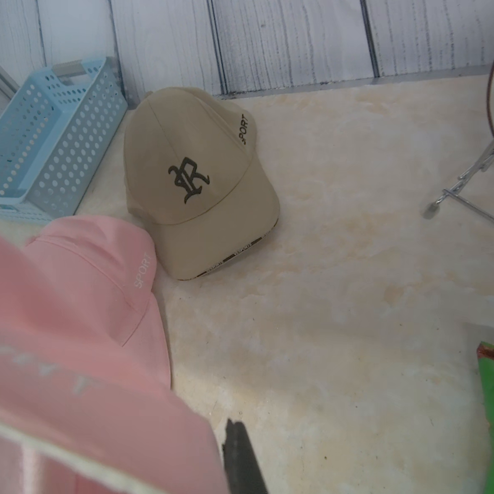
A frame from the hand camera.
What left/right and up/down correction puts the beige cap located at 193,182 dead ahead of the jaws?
left 0.034 m / up 0.025 m
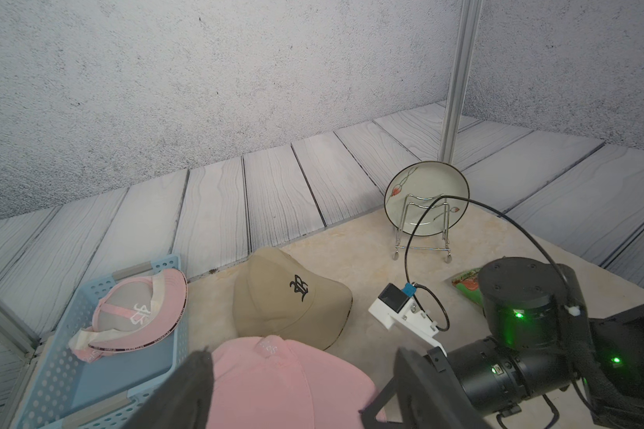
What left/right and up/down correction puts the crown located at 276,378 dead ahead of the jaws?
left 0.023 m / down 0.230 m
